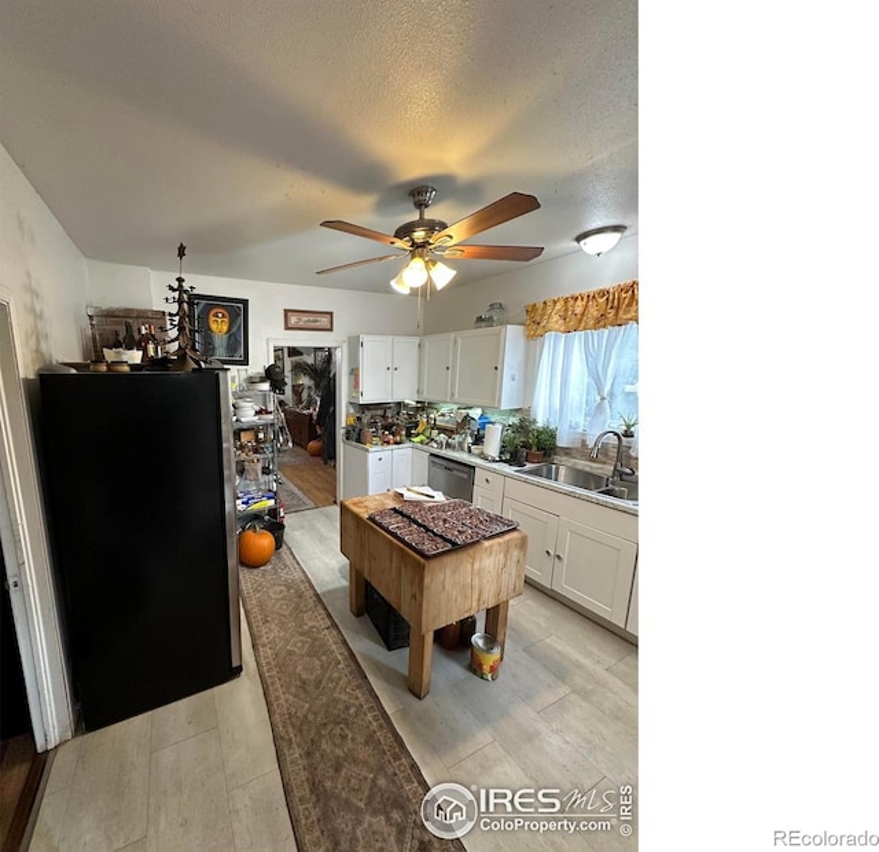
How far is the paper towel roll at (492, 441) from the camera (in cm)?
347.4
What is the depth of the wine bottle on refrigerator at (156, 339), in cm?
260.4
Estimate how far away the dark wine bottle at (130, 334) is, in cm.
269.7
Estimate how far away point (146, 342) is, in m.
2.52
